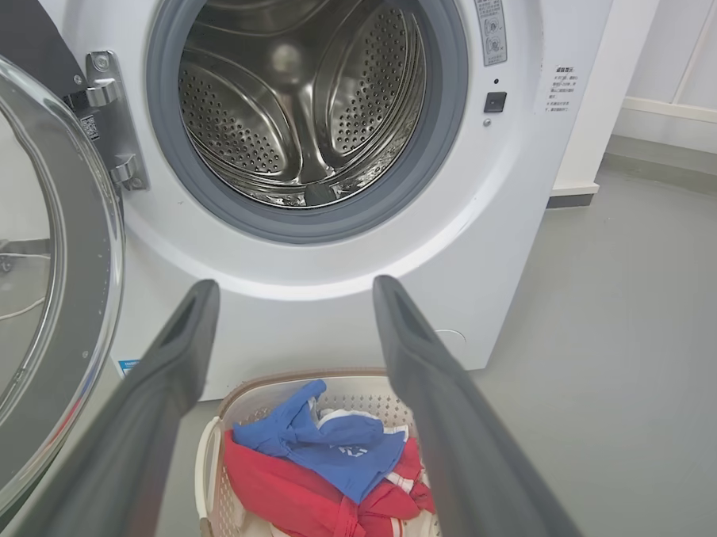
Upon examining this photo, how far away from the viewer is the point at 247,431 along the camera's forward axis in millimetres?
442

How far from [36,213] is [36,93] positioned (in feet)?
0.34

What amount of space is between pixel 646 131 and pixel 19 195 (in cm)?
203.3

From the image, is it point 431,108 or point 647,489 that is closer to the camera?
point 431,108

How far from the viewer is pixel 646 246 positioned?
1.12m

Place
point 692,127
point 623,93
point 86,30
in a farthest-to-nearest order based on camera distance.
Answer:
point 692,127, point 623,93, point 86,30

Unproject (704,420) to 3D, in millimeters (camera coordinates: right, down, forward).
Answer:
(579, 255, 688)

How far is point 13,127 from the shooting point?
8.90 inches

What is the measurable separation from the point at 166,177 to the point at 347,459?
39.2cm

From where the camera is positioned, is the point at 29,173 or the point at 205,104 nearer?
the point at 29,173

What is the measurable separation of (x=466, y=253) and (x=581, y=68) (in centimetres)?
24.4

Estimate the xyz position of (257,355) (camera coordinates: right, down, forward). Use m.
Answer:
(-0.154, 0.132, 0.576)

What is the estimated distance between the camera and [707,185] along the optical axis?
1.47 meters

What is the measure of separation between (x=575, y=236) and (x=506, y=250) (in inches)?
29.22

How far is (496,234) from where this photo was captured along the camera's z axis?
53.4 centimetres

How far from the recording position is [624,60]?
42.01 inches

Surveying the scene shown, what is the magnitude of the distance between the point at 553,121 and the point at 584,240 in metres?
0.81

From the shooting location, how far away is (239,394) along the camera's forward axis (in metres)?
0.50

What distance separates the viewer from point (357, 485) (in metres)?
0.42

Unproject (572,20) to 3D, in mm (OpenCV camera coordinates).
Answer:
(212, -248, 396)

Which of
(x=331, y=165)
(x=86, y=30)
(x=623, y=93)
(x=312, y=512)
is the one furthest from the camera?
(x=623, y=93)

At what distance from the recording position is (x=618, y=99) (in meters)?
1.13

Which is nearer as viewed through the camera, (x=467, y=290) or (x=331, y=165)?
(x=467, y=290)
